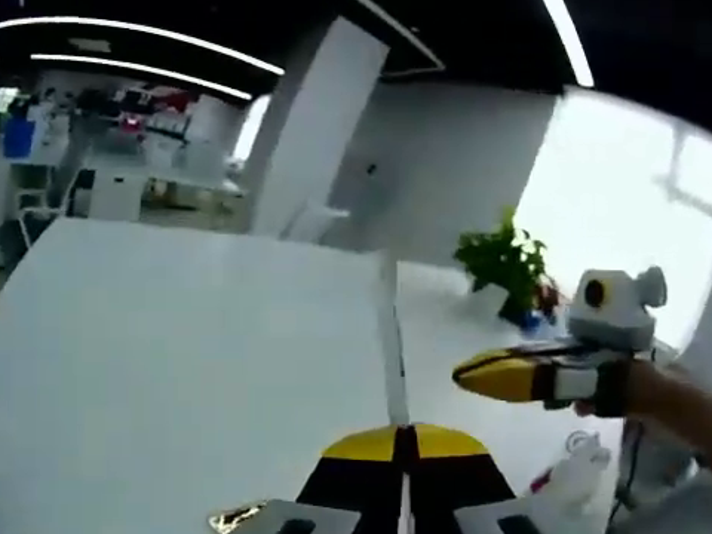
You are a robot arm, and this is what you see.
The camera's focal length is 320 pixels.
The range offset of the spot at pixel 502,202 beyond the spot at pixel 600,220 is 1.8 feet.
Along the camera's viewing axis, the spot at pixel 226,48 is 10.6 feet out.
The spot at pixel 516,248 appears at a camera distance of 3.3 feet.
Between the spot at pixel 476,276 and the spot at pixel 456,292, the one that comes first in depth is the spot at pixel 476,276.
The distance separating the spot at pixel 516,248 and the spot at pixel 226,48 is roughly 14.4 feet.
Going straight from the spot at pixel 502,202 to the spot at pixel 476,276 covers 5.4 feet.
